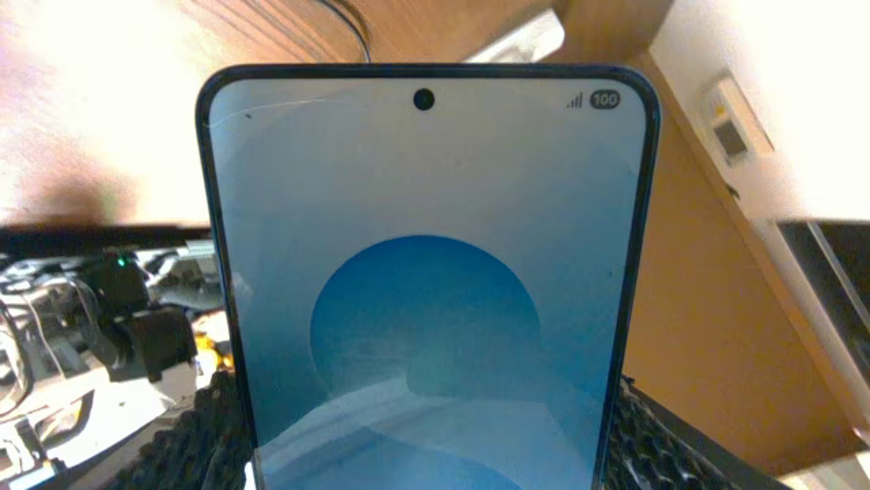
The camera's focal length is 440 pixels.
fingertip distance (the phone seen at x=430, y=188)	5 centimeters
